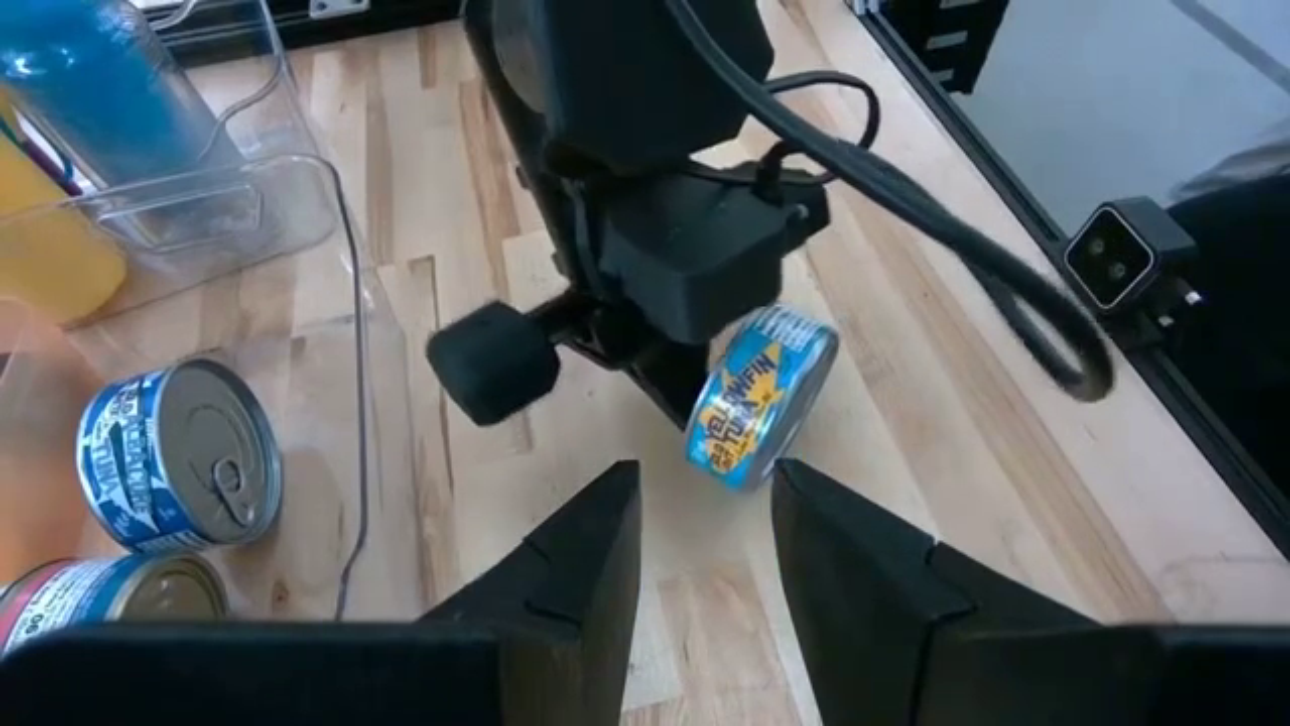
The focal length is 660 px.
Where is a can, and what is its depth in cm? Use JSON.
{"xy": [756, 396], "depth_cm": 24.5}
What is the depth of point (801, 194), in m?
0.262
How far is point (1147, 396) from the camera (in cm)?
33.5
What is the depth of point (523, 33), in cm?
16.4
